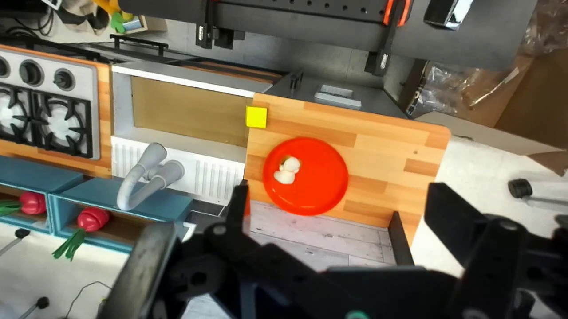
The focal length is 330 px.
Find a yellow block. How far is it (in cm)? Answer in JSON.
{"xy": [256, 116], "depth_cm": 66.4}
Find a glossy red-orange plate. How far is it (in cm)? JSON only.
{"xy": [321, 177], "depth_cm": 70.4}
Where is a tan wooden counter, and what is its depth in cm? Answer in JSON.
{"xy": [382, 154], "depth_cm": 66.7}
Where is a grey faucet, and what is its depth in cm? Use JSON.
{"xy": [132, 181], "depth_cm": 59.6}
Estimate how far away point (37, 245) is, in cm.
184.4
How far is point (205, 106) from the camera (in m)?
0.802
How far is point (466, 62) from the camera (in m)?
0.460
